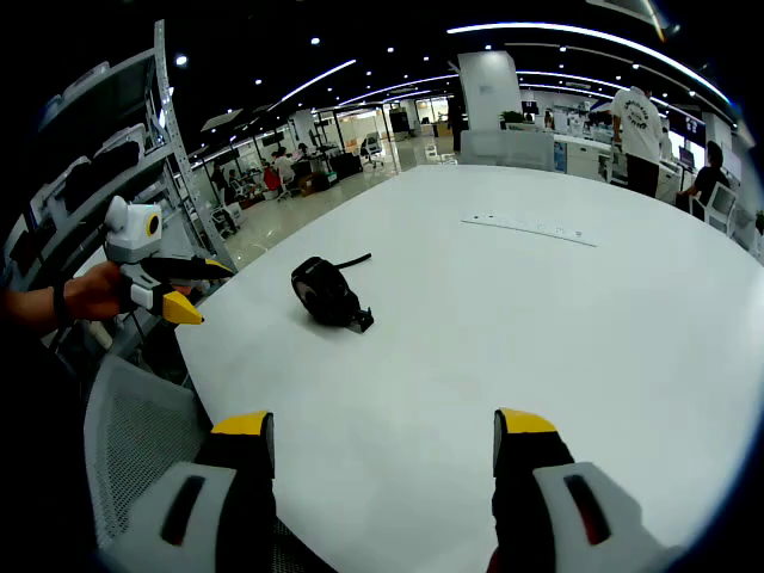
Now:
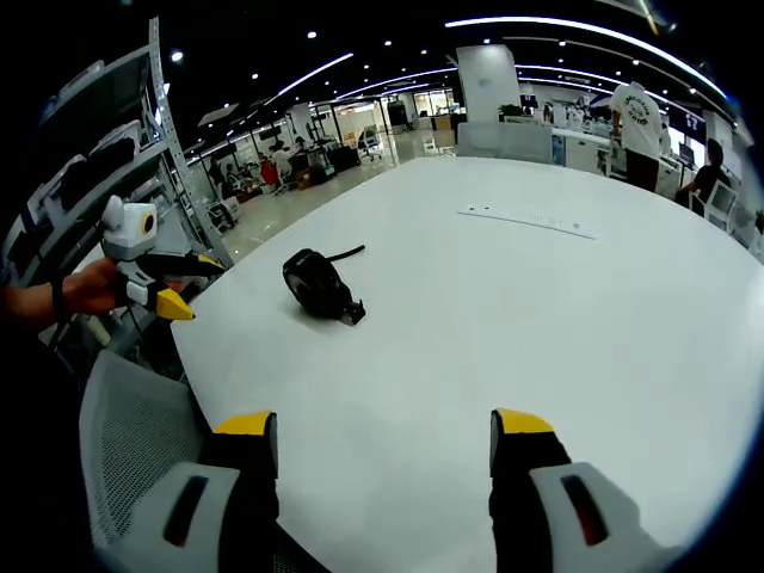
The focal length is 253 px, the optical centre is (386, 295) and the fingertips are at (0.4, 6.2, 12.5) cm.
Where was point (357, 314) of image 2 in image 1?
[365, 322]
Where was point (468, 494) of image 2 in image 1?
[469, 499]
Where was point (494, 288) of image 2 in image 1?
[499, 295]
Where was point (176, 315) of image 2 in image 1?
[182, 319]
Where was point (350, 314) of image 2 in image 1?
[358, 322]
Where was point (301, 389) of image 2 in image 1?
[306, 394]
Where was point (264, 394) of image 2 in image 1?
[270, 399]
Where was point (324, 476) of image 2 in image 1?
[326, 481]
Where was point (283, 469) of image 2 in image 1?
[286, 474]
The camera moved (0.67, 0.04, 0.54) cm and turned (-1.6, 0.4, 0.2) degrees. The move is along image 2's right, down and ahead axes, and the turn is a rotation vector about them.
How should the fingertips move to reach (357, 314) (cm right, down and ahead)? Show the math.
In image 1: (365, 322)
Lens distortion: small
Corrected for the turn = (365, 322) rotated by (1.6, -0.4, -0.2) degrees = (363, 315)
Disparity in x = 363 - 357 = 6 px, too small to triangulate
Depth: about 31.6 cm
Right of the camera = (x - centre x) * depth / focal length = (357 - 386) * 31.6 / 253 = -3.6 cm
Down from the camera = (y - centre y) * depth / focal length = (314 - 295) * 31.6 / 253 = 2.4 cm
From the fingertips = (right, down, depth) - fingertips = (-3.6, 2.4, 31.6) - (0.4, 6.2, 12.5) = (-4.0, -3.8, 19.1) cm
Would the fingertips close on that exact spot? no
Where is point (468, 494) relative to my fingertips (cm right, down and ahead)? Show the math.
In image 1: (469, 499)
Lens distortion: too large to triangulate
Depth: about 14.4 cm
Right of the camera: about 6.4 cm
Down from the camera: about 15.6 cm
From the fingertips = (right, down, depth) - fingertips = (6.4, 15.6, 14.4) - (0.4, 6.2, 12.5) = (6.0, 9.4, 1.9) cm
Would the fingertips close on that exact spot? no
